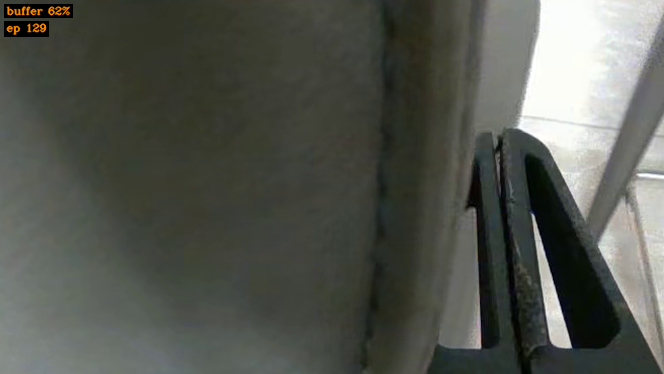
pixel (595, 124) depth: 45.9 inches
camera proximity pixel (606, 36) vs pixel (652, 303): pixel (652, 303)
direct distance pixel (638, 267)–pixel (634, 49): 23.6 inches
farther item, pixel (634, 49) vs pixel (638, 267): pixel (634, 49)
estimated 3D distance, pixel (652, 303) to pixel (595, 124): 15.5 inches
